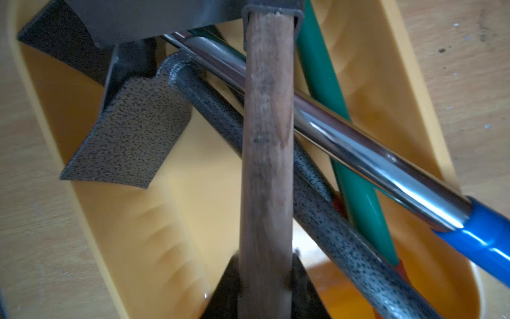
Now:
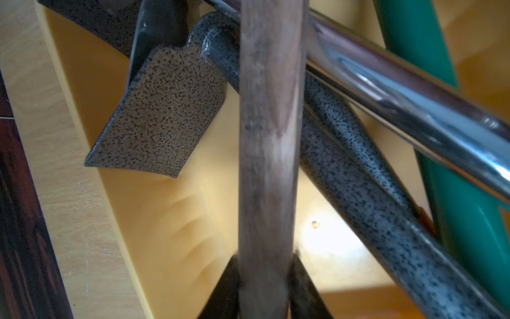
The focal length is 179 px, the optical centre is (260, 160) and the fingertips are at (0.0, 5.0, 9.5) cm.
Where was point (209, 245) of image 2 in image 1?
[181, 249]
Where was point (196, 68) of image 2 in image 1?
[164, 93]
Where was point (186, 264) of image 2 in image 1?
[158, 269]
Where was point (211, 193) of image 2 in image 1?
[181, 201]
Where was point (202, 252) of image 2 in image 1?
[174, 257]
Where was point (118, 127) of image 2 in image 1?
[94, 144]
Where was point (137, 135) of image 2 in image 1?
[111, 151]
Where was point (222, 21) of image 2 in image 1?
[185, 58]
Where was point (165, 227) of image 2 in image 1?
[136, 235]
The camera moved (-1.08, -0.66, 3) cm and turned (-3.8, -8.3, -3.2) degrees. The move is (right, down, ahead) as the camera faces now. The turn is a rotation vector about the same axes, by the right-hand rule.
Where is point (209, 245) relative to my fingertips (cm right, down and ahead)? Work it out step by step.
In image 1: (181, 249)
Lens distortion: small
Corrected for the turn = (181, 249) rotated by (3.8, 8.3, 3.2) degrees = (208, 227)
Parallax in y = 227 - 245 = -18 px
Pixels from centre = 227 - 160 = 67 px
Depth = (focal length * move down - pixels from centre * move ahead) / parallax = (179 * (-0.66) - 67 * 3) / (-18) = (-118.14 - 201) / (-18) = -319.14 / (-18) = 17.7 cm
Right of the camera ~ -5.0 cm
Down from the camera ~ 7.8 cm
Offset = (right, down, depth) - fingertips = (-5.0, 7.8, 17.7) - (0.0, 5.0, 9.5) = (-5.0, 2.8, 8.2) cm
Would the fingertips close on that exact spot? no
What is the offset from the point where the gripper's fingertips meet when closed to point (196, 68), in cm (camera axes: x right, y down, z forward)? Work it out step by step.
In image 1: (164, 93)
Lens distortion: small
Corrected for the turn = (164, 93) rotated by (3.8, 8.3, 3.2) degrees = (197, 79)
Parallax in y = 79 - 68 = 11 px
Pixels from centre = 79 - 160 = -81 px
Depth = (focal length * move down - pixels from centre * move ahead) / parallax = (179 * (-0.66) - (-81) * 3) / 11 = (-118.14 - (-243)) / 11 = 124.86 / 11 = 11.4 cm
Right of the camera ~ -4.1 cm
Down from the camera ~ -5.5 cm
Offset = (right, down, depth) - fingertips = (-4.1, -5.5, 11.4) - (0.0, 5.0, 9.5) = (-4.1, -10.5, 1.9) cm
Would the fingertips close on that exact spot? no
